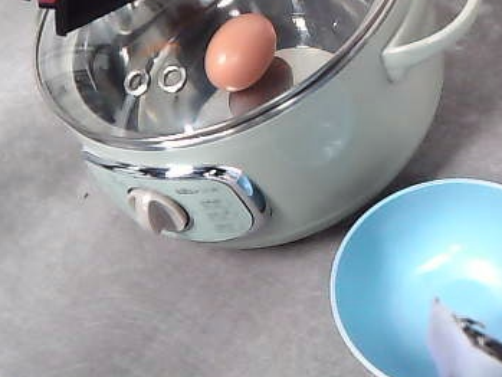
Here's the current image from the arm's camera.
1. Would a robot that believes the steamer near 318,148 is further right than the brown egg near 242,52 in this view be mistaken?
no
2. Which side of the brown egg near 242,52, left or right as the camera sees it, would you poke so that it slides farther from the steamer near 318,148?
right
